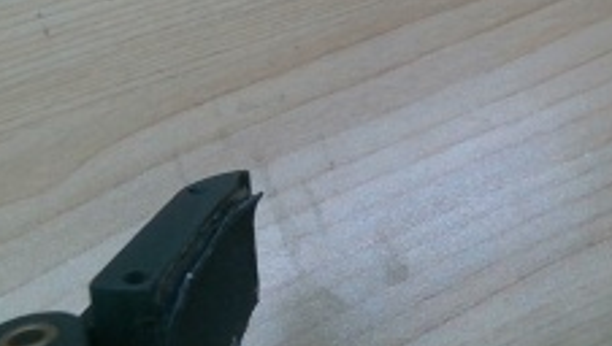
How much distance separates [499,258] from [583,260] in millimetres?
20

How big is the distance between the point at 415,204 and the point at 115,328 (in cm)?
8.6

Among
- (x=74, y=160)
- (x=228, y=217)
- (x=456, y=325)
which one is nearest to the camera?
(x=228, y=217)

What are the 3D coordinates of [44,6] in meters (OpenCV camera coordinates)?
(-0.071, -0.046, 0.173)

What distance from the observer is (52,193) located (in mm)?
153

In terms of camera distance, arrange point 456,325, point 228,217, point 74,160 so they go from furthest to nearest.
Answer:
point 74,160, point 456,325, point 228,217

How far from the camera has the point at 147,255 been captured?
0.076 m

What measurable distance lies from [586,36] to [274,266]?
0.337 feet

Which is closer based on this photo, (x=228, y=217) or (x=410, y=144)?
(x=228, y=217)

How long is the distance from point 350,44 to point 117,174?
68 millimetres

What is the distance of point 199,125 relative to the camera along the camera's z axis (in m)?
0.155

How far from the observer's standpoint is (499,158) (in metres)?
0.142

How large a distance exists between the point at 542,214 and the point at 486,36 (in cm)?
5.2

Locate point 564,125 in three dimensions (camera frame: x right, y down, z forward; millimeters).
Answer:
(66, -12, 143)

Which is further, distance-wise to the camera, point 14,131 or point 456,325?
point 14,131

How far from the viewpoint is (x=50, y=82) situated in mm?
164

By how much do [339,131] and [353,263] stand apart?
0.112 ft

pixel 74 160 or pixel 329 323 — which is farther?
pixel 74 160

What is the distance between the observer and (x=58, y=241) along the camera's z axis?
5.85 inches

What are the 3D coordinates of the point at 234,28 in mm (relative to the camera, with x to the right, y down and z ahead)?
(-19, -39, 164)

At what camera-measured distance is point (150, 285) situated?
0.227 ft

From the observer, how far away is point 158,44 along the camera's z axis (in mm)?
165

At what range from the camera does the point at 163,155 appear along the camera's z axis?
15.3cm
